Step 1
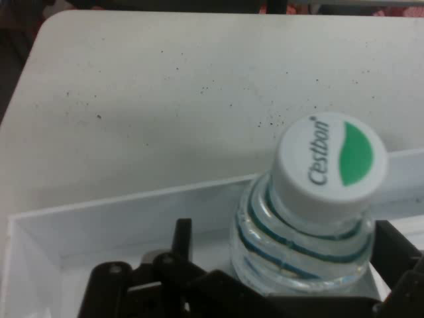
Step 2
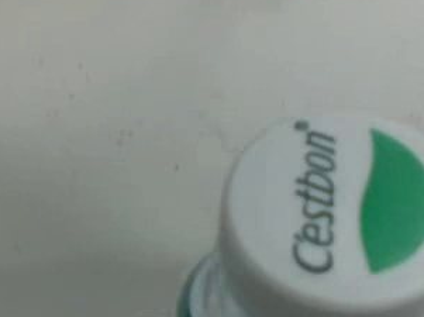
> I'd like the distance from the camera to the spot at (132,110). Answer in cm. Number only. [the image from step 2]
44.5
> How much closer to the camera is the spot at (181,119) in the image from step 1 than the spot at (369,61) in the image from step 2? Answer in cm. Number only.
8.6
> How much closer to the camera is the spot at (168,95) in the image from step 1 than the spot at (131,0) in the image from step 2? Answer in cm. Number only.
9.6
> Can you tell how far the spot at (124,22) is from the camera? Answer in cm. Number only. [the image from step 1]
45.3
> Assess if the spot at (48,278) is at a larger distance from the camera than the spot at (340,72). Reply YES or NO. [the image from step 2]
NO.
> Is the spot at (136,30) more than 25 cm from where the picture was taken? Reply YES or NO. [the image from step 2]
YES.
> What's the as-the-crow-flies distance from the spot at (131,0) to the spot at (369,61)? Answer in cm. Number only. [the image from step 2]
13.7
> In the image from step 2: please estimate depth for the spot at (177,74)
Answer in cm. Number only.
46.0
